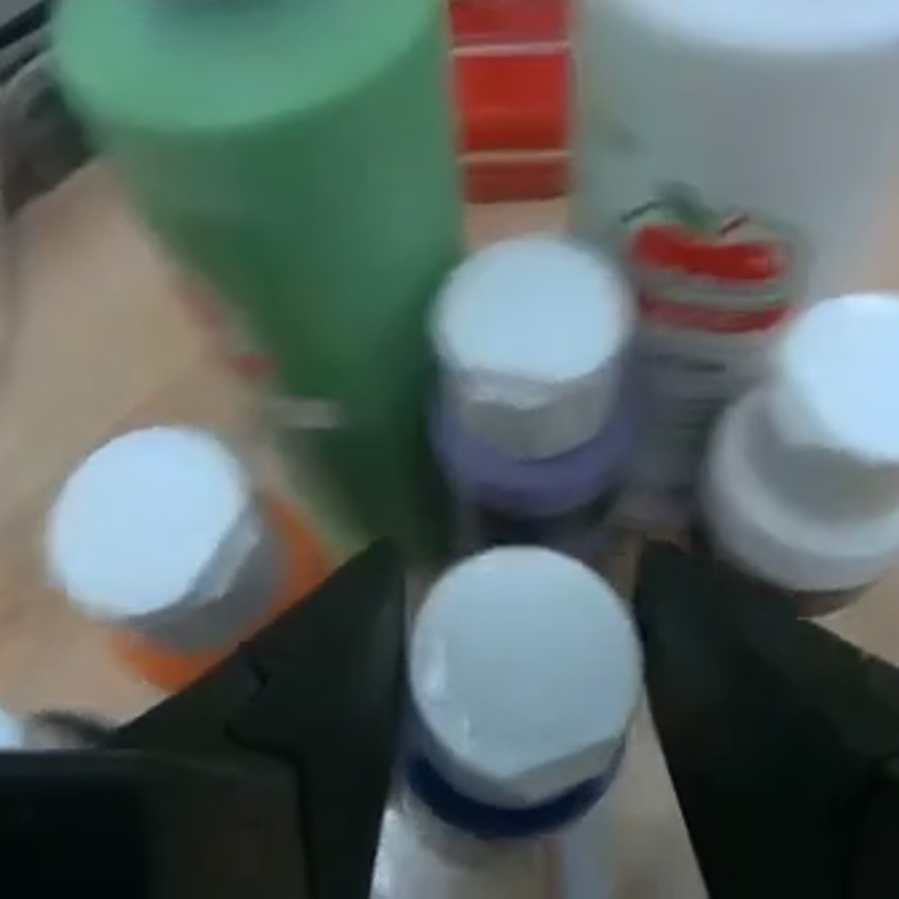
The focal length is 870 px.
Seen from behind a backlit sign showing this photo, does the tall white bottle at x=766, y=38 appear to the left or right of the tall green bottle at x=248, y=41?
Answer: Left.
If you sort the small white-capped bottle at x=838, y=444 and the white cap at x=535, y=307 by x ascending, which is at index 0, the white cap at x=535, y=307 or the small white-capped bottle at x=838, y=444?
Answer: The white cap.
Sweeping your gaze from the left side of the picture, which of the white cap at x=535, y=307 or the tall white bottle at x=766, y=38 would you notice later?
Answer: The tall white bottle.
